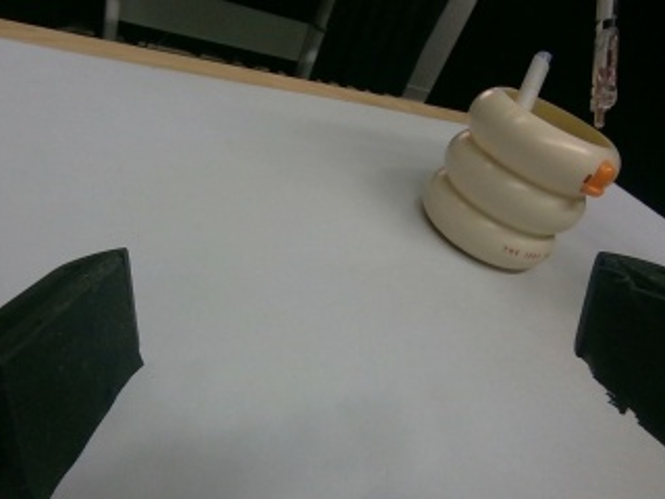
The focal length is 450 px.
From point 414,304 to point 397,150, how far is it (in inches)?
8.54

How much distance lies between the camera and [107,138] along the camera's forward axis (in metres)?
0.266

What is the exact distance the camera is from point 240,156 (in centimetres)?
31.0

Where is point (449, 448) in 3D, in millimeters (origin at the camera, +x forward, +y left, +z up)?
(190, -49, -83)

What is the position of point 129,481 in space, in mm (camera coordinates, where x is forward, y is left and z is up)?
(134, 62, -71)

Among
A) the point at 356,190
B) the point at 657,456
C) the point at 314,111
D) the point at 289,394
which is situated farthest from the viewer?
the point at 314,111

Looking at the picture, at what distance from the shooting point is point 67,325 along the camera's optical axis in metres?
0.061

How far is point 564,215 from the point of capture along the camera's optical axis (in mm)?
294

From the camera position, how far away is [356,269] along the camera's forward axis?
26.1 centimetres

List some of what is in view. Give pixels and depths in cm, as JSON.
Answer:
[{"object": "white pen", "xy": [537, 80], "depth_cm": 29.3}]

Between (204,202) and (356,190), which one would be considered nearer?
(204,202)

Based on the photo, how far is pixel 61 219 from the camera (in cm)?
20.3

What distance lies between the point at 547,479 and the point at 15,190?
274mm

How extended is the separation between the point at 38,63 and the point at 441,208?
29.9cm

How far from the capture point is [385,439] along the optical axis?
0.181 meters

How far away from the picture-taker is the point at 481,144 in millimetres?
295

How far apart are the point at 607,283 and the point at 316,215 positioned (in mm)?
215

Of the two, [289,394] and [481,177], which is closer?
[289,394]
